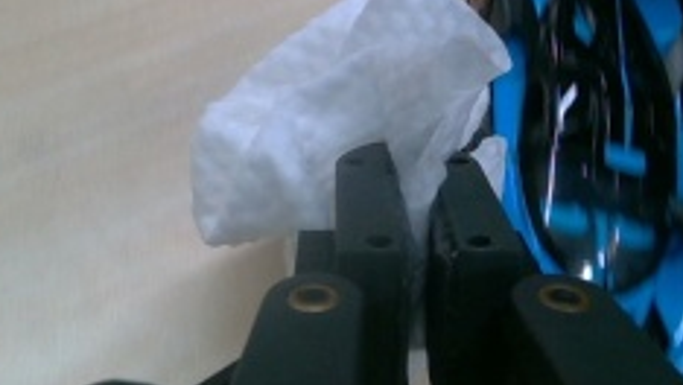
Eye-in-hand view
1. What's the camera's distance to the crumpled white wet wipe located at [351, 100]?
approximately 8.5 centimetres
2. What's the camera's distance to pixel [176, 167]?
approximately 16.7 centimetres
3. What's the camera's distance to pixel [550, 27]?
approximately 17.3 centimetres
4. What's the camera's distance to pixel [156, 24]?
approximately 18.1 centimetres
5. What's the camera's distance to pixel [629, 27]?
approximately 17.5 centimetres
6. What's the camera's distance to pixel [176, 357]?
approximately 15.2 centimetres
